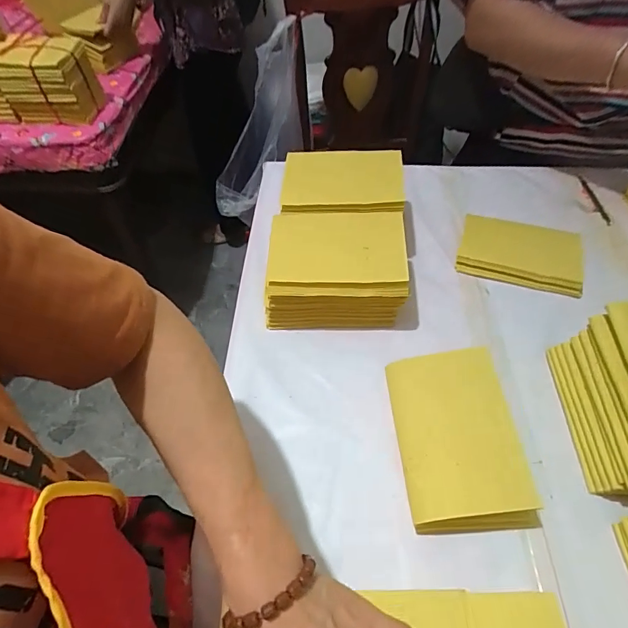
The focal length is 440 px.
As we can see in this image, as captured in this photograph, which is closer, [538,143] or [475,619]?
[475,619]

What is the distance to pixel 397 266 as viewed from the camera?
1.634ft

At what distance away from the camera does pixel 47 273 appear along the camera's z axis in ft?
0.728

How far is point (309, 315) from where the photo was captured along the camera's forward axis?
0.542m

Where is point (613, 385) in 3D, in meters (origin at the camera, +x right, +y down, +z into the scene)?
(0.287, 0.068, 0.420)

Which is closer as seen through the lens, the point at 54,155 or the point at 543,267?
the point at 543,267

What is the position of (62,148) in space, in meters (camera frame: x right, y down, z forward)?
(-0.588, -0.388, 1.024)

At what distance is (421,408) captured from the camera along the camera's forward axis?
16.84 inches

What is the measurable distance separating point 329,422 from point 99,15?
4.217 ft

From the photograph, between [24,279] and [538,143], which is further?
[538,143]

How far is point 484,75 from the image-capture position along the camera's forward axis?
766mm

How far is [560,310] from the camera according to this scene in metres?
0.575

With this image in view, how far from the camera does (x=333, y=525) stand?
1.402 ft

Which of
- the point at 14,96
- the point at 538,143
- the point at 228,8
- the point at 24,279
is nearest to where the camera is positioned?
the point at 24,279

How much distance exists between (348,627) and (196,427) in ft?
0.510

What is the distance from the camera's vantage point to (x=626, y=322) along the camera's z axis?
1.379 feet

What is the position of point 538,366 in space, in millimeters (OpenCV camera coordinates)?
(284, 66, 554)

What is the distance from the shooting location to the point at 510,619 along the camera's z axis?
28.8cm

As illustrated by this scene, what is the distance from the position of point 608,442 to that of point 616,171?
0.582 m

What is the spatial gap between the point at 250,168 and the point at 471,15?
2.705 feet

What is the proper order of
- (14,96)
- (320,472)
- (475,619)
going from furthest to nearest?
(14,96) → (320,472) → (475,619)

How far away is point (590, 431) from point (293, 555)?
339mm

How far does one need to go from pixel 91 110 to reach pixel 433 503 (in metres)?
1.123
